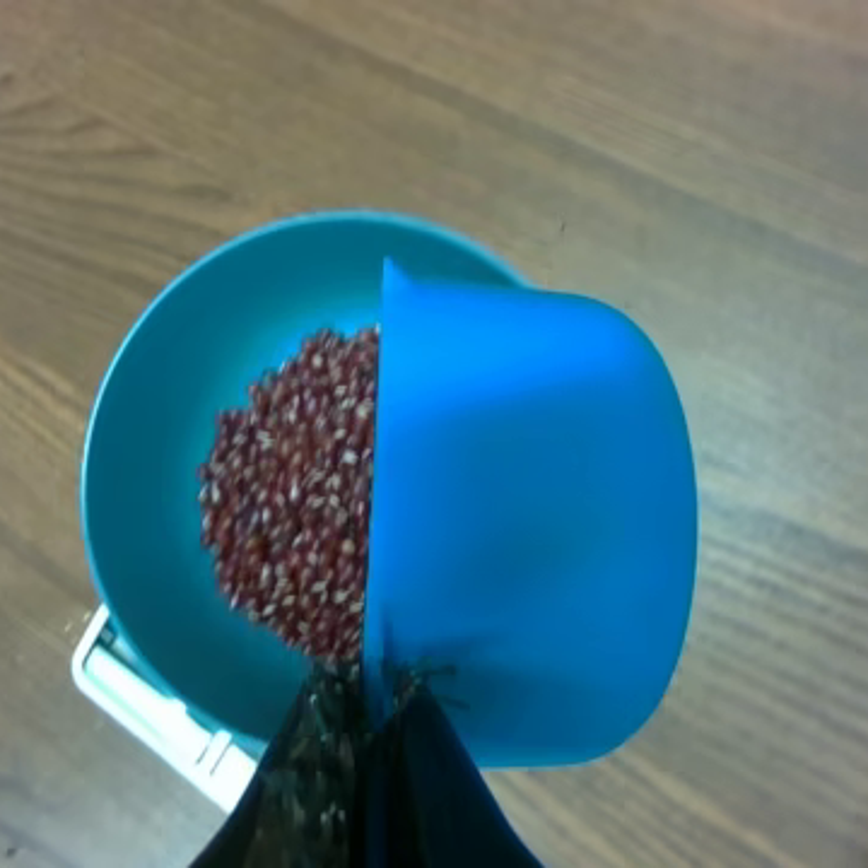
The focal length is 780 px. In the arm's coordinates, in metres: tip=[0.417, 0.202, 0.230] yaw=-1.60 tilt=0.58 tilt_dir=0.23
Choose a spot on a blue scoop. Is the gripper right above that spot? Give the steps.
Blue scoop: at (534, 502)
Where the gripper would land: (483, 589)
Error right in the image ≈ 0.018 m
Error up in the image ≈ 0.027 m
Image right, in the arm's axes = (cos(yaw), sin(yaw)) = (cos(-1.60), sin(-1.60)) = (-0.029, -1.000)
Image up, in the arm's axes = (-sin(yaw), cos(yaw)) = (1.000, -0.029)
Move = error right × image right + error up × image up = 0.018 × (-0.029, -1.000) + 0.027 × (1.000, -0.029) = (0.026, -0.019) m
New position = tip + move = (0.417, 0.202) + (0.026, -0.019) = (0.443, 0.183) m
Length of the move = √(0.026² + (-0.019)²) = 0.032 m
Lined up (within 0.02 m)? 0.032 ≥ 0.02, so no
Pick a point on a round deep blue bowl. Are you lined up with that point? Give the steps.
Round deep blue bowl: at (288, 280)
Where the gripper would land: (483, 589)
Error right in the image ≈ -0.064 m
Error up in the image ≈ 0.111 m
Image right, in the arm's axes = (cos(yaw), sin(yaw)) = (cos(-1.60), sin(-1.60)) = (-0.029, -1.000)
Image up, in the arm's axes = (-sin(yaw), cos(yaw)) = (1.000, -0.029)
Move = error right × image right + error up × image up = -0.064 × (-0.029, -1.000) + 0.111 × (1.000, -0.029) = (0.113, 0.061) m
New position = tip + move = (0.417, 0.202) + (0.113, 0.061) = (0.530, 0.263) m
Length of the move = √(0.113² + 0.061²) = 0.128 m
Lined up (within 0.02 m)? 0.128 ≥ 0.02, so no
